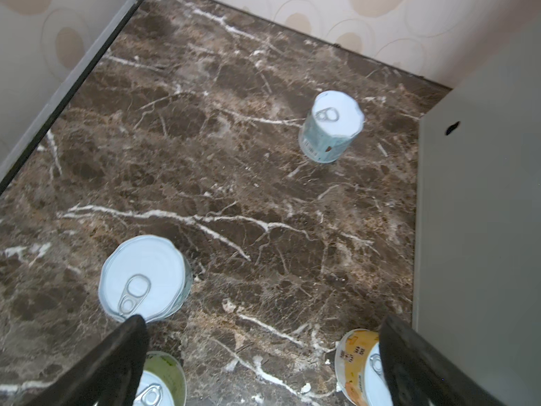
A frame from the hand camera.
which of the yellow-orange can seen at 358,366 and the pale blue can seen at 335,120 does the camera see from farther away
the pale blue can
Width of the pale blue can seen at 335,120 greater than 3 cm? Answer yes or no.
yes
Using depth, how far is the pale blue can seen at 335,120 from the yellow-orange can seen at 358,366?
26.7 cm
